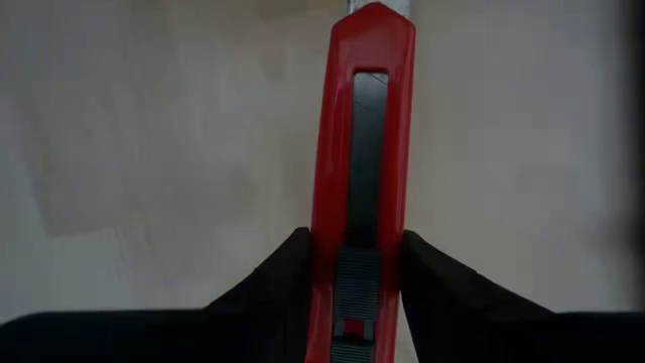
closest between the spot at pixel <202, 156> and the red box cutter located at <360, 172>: red box cutter located at <360, 172>
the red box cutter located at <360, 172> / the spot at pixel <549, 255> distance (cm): 17.6
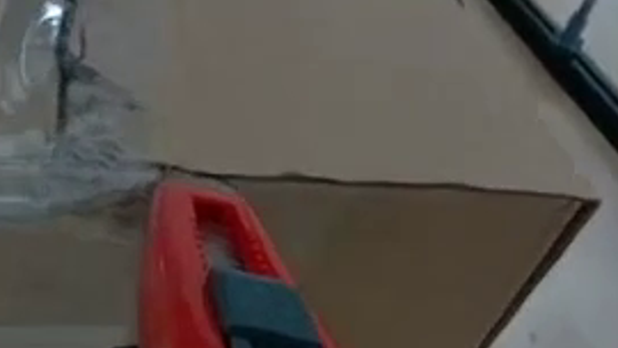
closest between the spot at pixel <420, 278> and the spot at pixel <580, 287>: spot at pixel <420, 278>
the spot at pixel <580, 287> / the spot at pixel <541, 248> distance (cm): 26.7
